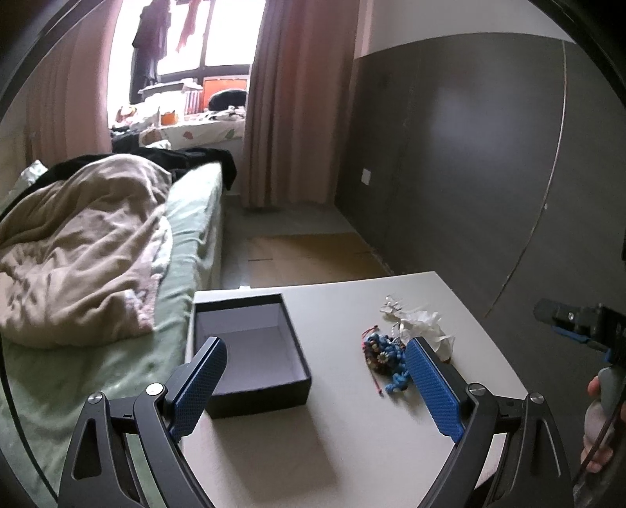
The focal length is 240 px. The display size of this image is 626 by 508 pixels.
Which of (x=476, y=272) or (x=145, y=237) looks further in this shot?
(x=476, y=272)

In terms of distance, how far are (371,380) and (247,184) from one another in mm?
1485

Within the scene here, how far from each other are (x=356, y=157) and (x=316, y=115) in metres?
0.386

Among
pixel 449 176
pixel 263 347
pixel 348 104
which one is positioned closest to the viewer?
pixel 263 347

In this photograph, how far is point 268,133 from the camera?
1311 mm

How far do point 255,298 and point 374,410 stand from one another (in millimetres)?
183

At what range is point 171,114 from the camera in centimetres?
131.4

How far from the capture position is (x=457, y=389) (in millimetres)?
66

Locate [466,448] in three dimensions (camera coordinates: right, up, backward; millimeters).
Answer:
(40, -47, -41)

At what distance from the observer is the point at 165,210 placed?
52.6 cm

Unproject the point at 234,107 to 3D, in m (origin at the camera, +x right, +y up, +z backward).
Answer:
(-0.549, 1.122, -1.296)

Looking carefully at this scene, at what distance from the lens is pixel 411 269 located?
1029 mm

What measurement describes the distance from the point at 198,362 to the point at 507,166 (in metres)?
0.826

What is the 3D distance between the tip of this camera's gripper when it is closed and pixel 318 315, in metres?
0.207

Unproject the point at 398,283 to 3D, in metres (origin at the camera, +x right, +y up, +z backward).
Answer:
(0.147, -0.021, -0.407)

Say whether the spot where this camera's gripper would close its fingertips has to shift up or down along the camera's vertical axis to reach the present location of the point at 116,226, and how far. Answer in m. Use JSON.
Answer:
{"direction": "up", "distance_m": 0.123}

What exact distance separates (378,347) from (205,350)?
22.4cm

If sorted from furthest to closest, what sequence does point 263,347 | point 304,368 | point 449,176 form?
point 449,176
point 263,347
point 304,368

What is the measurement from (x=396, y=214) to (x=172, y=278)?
1016 mm

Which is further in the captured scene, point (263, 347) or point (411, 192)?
point (411, 192)

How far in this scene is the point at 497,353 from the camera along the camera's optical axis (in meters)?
0.282

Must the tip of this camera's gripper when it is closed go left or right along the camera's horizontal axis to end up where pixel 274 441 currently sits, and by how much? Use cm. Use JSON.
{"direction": "left", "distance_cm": 3.8}

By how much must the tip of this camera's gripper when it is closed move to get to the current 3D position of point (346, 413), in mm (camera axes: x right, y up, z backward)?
(34, -115, -91)

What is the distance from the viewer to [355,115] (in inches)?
52.19

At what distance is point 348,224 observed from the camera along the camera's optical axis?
1600 millimetres

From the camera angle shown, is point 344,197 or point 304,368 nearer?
point 304,368

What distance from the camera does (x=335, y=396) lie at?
0.780ft
